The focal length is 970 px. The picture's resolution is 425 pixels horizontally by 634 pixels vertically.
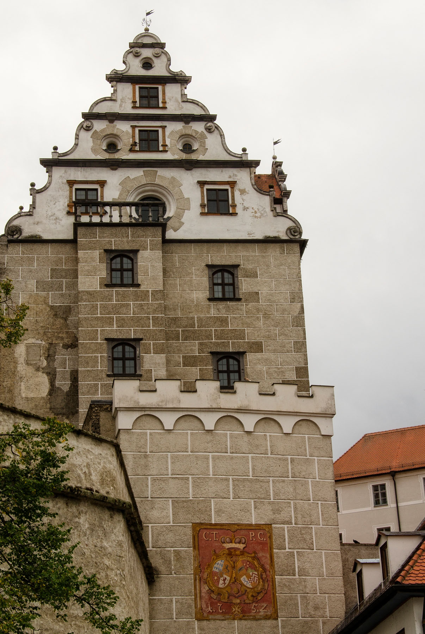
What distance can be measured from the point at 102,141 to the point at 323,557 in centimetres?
1577

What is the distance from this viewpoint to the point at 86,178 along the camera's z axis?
30281 millimetres

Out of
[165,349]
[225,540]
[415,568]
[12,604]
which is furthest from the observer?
[165,349]

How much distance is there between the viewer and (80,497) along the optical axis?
16.0 meters

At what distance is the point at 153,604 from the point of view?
19797mm

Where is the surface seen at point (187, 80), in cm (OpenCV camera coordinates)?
(-83, -788, 3231)

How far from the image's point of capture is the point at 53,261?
29047 mm

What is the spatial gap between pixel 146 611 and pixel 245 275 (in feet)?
42.6

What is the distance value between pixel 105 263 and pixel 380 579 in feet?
43.1

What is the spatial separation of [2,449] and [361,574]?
10095 mm

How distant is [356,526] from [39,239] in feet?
63.2

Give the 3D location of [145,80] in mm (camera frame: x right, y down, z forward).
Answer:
(-2231, -7864, 32188)

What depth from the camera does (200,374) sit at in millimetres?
28172

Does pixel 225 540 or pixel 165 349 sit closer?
pixel 225 540

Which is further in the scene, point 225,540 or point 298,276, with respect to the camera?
point 298,276

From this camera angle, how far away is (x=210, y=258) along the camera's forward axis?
1171 inches

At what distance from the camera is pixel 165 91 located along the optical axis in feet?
105

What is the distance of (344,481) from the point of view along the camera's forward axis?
1626 inches

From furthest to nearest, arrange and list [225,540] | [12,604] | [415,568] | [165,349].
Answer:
[165,349]
[225,540]
[415,568]
[12,604]

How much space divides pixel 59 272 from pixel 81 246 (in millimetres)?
1169

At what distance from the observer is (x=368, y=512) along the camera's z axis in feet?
131

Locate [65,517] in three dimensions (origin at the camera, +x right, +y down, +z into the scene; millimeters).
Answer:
(-2353, 3222, 15523)

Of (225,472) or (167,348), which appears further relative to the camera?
(167,348)
